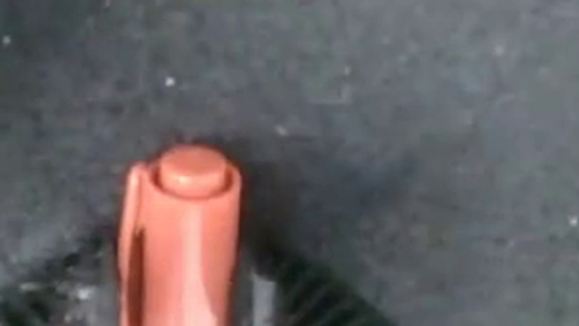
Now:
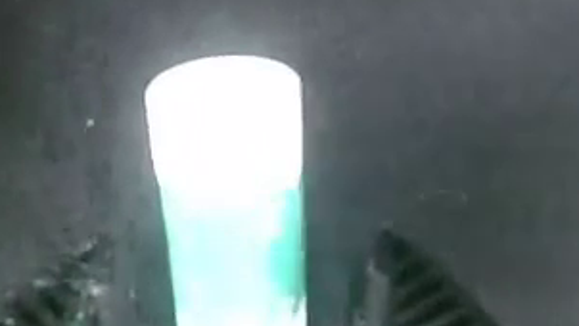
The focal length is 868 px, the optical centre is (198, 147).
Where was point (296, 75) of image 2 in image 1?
moved
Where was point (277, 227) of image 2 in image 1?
moved
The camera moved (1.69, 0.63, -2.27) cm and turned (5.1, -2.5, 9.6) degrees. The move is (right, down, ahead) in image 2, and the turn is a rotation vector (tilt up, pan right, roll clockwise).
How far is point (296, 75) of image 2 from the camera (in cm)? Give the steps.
Match in image 1: it moved, so can't triangulate
Depth ≈ 12.4 cm
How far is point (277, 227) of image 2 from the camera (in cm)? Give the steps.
Match in image 1: it moved, so can't triangulate
Depth ≈ 12.4 cm
